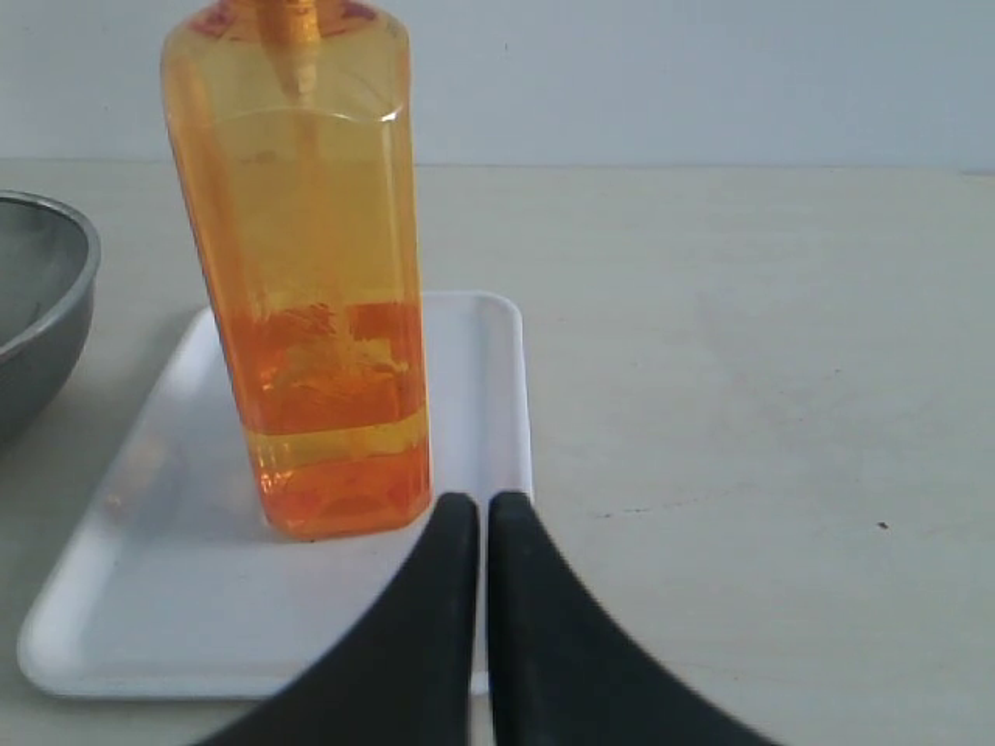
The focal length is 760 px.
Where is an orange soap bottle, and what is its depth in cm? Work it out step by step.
Pixel: (319, 311)
Opposite edges: (203, 273), (415, 262)
Size in the image = √((415 − 203)² + (273 − 262)²) = 212 px
Actual size ≈ 7.1 cm
Depth = focal length × actual size / size in the image = 760 × 7.1 / 212 = 25.5 cm
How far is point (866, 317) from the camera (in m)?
0.47
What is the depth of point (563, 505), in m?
0.35
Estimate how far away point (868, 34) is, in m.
0.58
